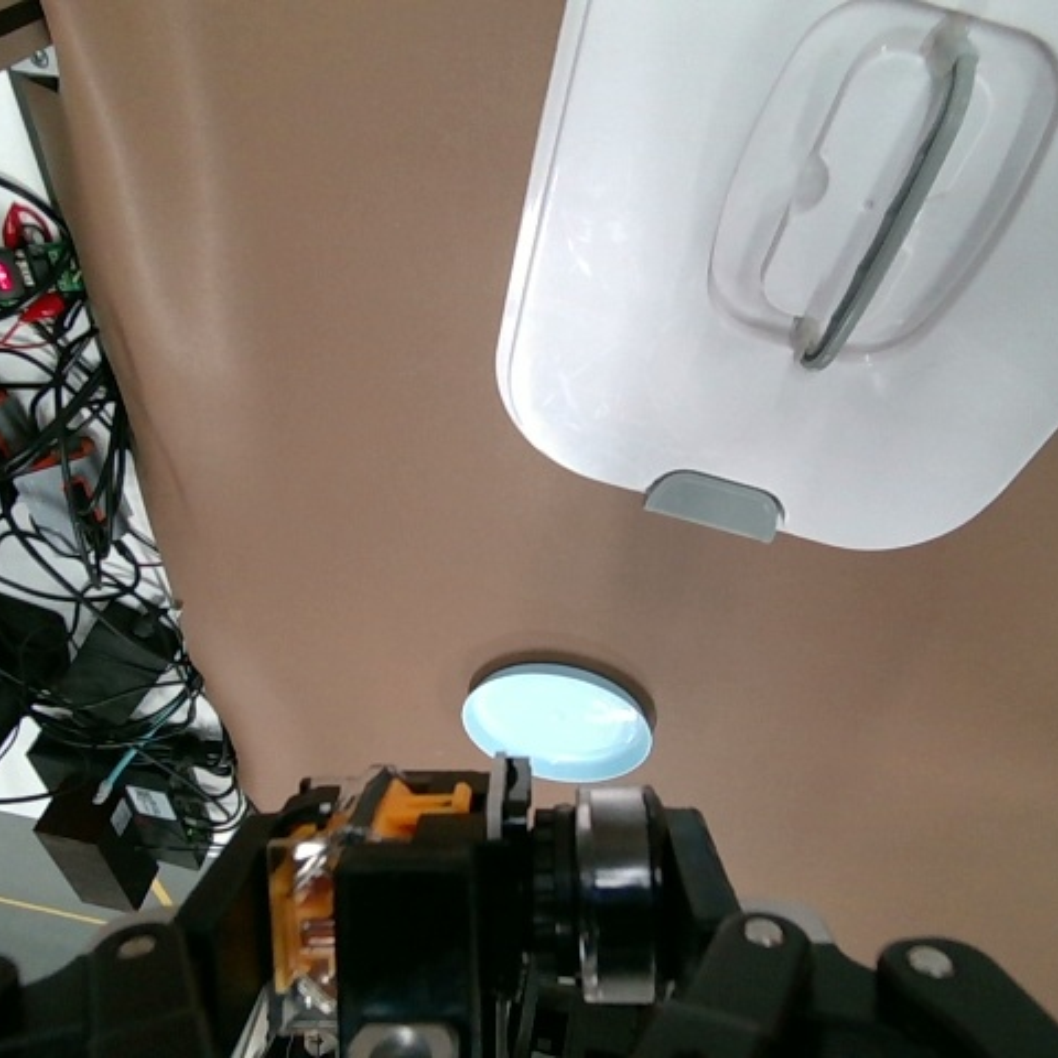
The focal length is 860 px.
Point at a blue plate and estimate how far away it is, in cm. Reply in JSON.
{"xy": [554, 717], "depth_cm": 82.2}
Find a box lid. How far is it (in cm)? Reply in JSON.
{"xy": [699, 331], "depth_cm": 35.1}
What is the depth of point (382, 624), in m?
0.78
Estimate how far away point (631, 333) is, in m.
0.36
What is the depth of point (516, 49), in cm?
42.8
